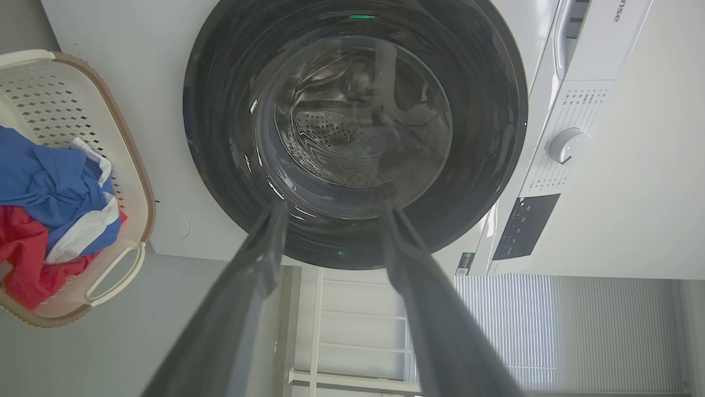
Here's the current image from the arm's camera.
Query: Are the camera and the surface at column 49, row 313 separated by more than 20 centimeters? Write 1 for yes and 0 for no.
Result: 1
Query: Please report the distance between the lens and the surface at column 245, row 45. [cm]
Result: about 36.2 centimeters
Query: I'm checking: the surface at column 71, row 284 further than 70 centimeters from the camera? Write 1 for yes and 0 for no.
Result: 0
Query: what depth is the surface at column 279, row 137 at
[cm]
Result: about 49.8 centimeters
Query: Please compute the straight-line distance between the surface at column 71, row 284 and the surface at column 105, row 251. [cm]
Result: about 6.4 centimeters
Query: Would you say the surface at column 496, row 188 sits under 30 centimeters away from the camera? Write 1 for yes and 0 for no.
Result: 0
